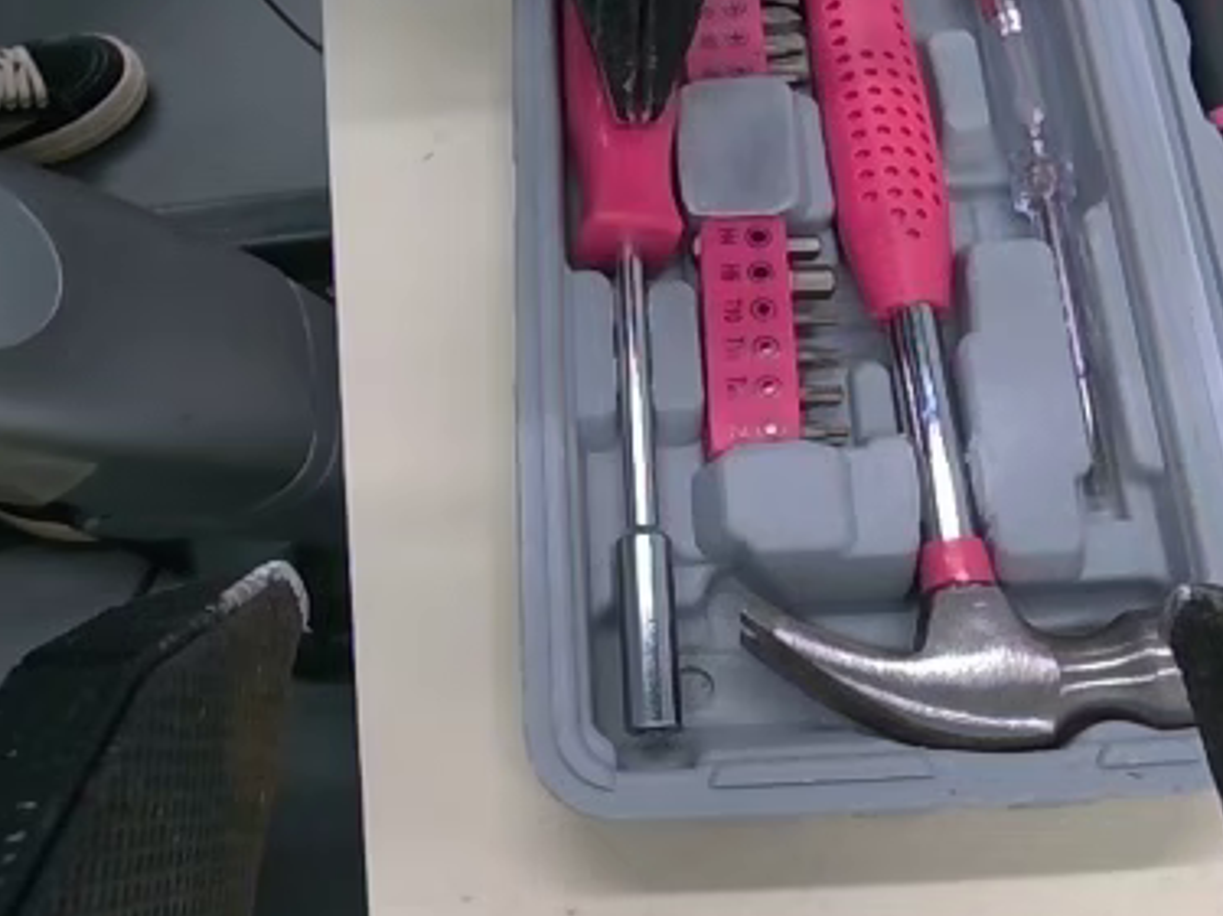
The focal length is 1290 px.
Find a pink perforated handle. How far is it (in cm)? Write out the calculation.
Pixel: (885, 174)
Edges: (821, 105), (924, 87)
Size in pixels = sqrt((924 - 821)^2 + (105 - 87)^2) = 105 px
Physical size: about 2.0 cm
Depth = focal length * physical size / size in pixels = 1290 * 2.0 / 105 = 24.6 cm
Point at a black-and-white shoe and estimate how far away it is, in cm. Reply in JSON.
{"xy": [66, 92], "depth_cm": 105.0}
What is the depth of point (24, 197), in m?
0.33
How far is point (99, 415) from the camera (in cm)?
33.9
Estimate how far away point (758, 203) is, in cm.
23.4
